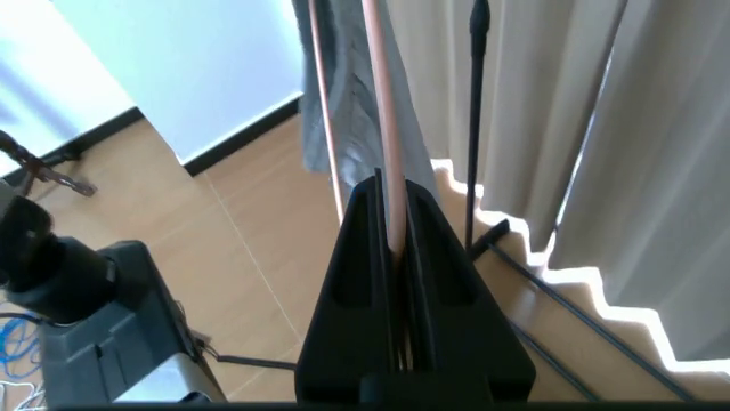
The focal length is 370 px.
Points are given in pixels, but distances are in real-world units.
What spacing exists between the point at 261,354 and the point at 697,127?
1206 millimetres

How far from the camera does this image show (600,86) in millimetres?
635

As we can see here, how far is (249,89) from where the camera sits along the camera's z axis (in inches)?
69.88

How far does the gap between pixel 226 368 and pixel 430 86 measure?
41.84 inches

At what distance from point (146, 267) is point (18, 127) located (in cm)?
227.3

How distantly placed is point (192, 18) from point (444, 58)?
1.080 m

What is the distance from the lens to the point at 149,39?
1394mm

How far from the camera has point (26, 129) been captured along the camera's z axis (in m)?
2.043

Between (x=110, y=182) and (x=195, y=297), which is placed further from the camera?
(x=110, y=182)

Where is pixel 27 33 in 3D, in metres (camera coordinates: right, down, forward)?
(-1.625, -0.838, 1.799)

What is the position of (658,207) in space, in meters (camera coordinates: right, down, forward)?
(0.567, 0.003, 0.704)

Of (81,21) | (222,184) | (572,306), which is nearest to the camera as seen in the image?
(572,306)

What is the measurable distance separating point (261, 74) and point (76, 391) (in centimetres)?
160.3

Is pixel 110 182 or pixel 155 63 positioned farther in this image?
pixel 110 182

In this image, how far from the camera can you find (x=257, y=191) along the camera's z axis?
1640 mm

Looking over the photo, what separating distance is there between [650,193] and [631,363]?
0.449 meters

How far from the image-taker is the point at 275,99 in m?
1.886

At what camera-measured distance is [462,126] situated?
104.0 cm

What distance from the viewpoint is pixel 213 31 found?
1510 mm

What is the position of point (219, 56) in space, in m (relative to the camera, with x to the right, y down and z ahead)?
(-0.611, -0.641, 1.595)

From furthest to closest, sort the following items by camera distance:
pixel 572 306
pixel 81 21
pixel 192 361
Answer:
pixel 81 21 → pixel 572 306 → pixel 192 361

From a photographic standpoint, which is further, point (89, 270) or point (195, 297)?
point (195, 297)

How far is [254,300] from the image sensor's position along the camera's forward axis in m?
1.323
